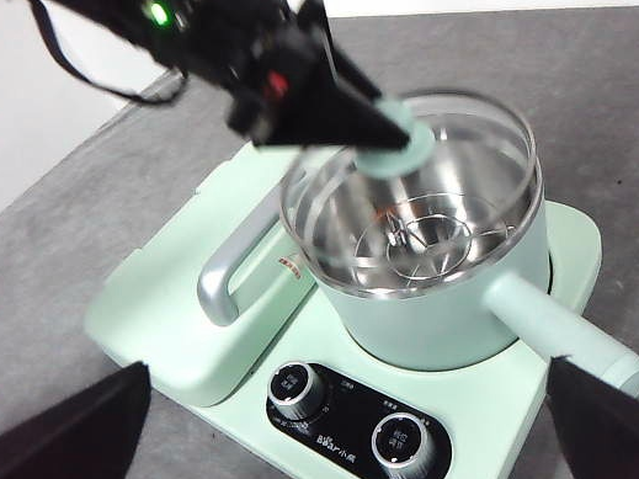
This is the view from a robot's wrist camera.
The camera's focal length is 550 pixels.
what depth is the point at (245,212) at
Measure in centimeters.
48.2
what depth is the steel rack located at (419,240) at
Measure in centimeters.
34.9
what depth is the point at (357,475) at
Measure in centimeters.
32.0
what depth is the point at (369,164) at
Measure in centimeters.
32.2
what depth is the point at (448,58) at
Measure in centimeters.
70.4
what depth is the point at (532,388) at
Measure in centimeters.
32.0
